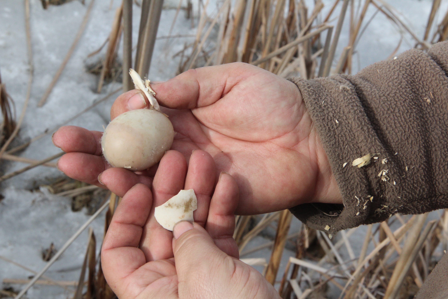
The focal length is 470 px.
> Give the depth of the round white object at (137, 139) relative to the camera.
12.5 in
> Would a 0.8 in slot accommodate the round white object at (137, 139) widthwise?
Nope
